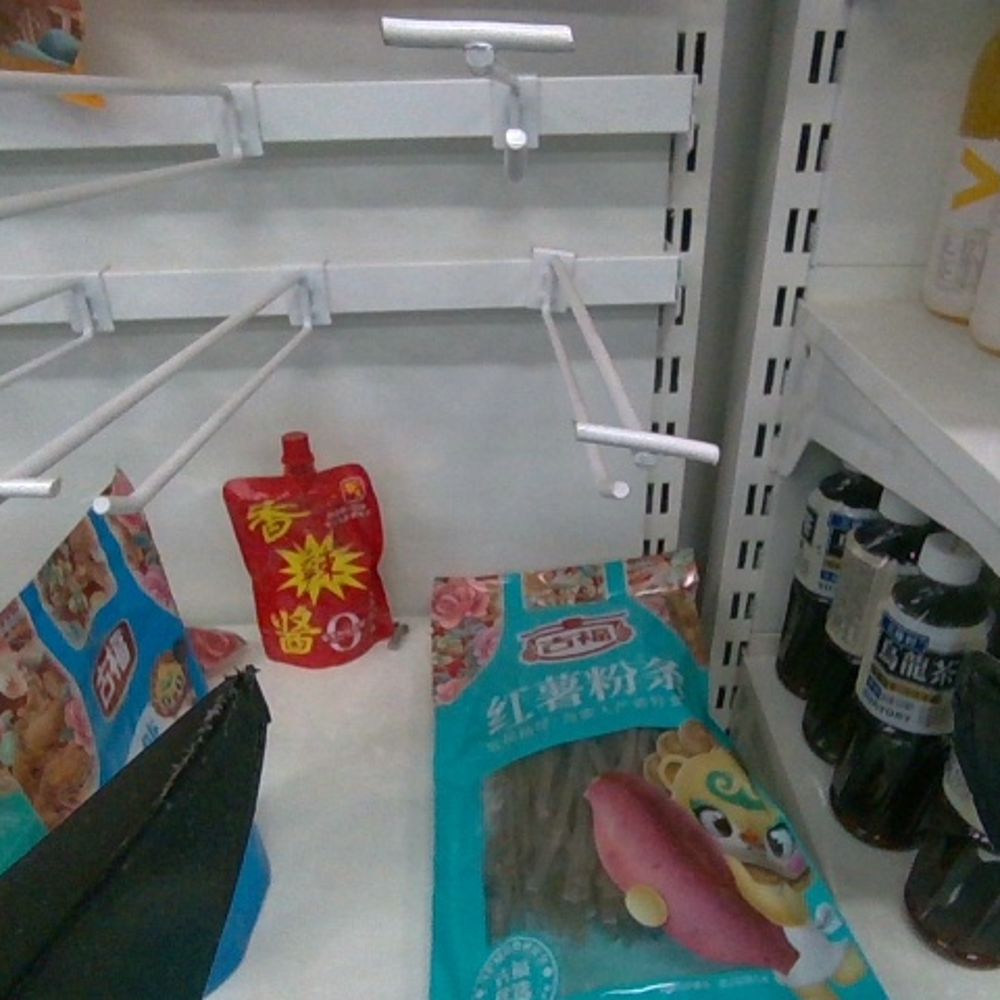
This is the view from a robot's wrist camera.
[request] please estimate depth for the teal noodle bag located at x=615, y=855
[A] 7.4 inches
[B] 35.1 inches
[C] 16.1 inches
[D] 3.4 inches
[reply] C
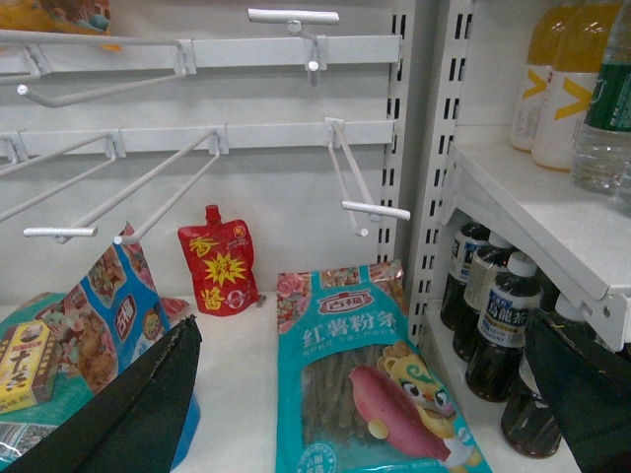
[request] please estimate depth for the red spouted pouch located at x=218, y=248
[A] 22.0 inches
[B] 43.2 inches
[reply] A
